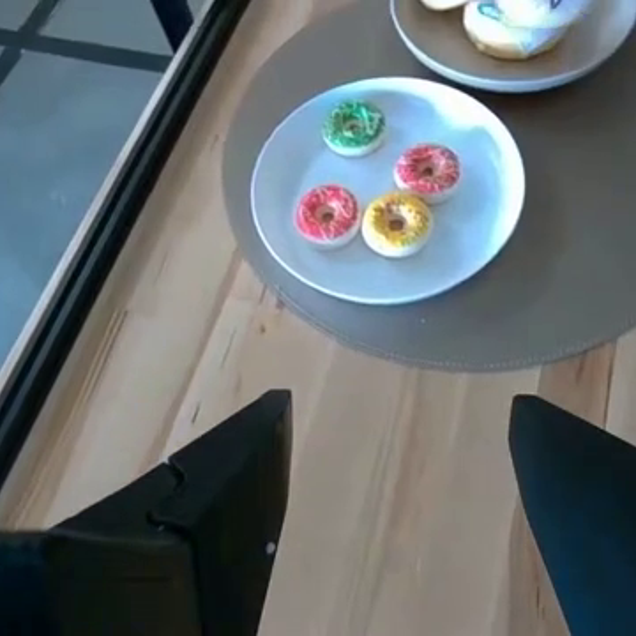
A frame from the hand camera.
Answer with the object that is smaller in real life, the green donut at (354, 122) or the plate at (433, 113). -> The green donut.
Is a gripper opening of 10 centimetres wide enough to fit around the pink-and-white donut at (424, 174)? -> Yes.
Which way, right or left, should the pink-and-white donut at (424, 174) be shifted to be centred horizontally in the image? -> Left.
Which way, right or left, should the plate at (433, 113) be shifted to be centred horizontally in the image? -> Left.
